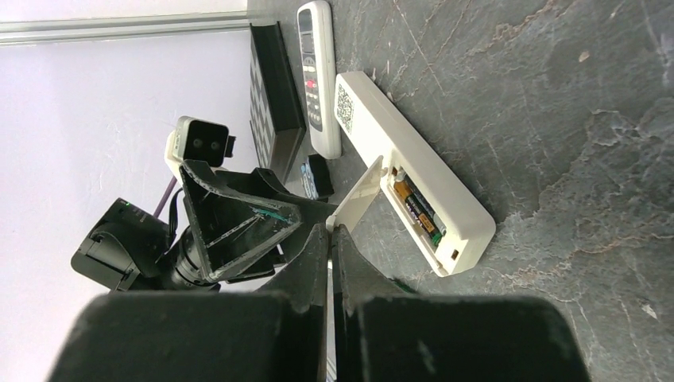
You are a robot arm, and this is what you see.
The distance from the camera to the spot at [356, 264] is 10 cm.
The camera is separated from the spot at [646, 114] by 9 cm.
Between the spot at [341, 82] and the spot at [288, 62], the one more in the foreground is the spot at [341, 82].
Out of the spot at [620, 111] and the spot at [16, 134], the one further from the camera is the spot at [16, 134].
